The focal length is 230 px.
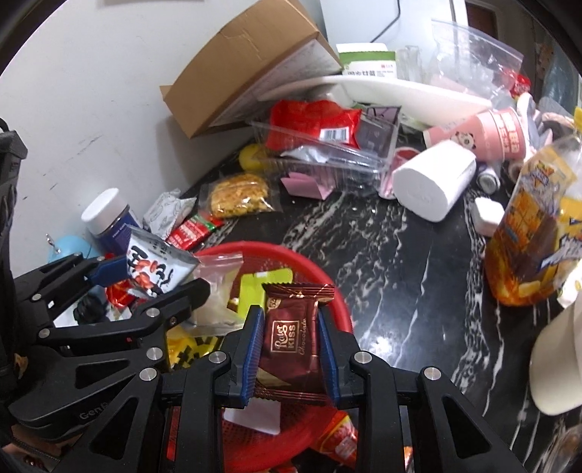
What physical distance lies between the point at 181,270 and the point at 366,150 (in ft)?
0.865

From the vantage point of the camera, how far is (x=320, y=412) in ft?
0.328

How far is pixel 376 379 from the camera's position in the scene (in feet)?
0.203

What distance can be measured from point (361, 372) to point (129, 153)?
415mm

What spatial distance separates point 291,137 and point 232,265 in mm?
210

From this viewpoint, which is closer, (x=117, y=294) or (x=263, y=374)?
(x=263, y=374)

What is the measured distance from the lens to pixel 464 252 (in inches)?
8.22

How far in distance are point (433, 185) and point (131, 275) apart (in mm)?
288

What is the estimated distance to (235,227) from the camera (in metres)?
0.304

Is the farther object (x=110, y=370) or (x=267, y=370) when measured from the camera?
(x=267, y=370)

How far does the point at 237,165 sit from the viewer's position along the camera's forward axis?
426 millimetres

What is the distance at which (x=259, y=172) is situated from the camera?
0.345m

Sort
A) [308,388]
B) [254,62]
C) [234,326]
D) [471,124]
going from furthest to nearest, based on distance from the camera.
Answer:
[471,124] > [254,62] > [234,326] > [308,388]

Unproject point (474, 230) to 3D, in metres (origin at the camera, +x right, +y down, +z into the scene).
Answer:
(0.229, -0.011, 0.226)

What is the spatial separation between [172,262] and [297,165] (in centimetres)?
22.3

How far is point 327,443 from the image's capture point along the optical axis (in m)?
0.113

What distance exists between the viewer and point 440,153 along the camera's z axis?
0.808 ft

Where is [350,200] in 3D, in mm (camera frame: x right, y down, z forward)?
(79, -47, 299)

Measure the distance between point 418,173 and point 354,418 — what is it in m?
0.247

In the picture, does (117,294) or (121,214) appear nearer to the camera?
(117,294)

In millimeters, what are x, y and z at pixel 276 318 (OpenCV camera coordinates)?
(-7, 41, 113)

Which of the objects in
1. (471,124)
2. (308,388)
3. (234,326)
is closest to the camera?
(308,388)

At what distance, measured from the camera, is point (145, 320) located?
87 mm
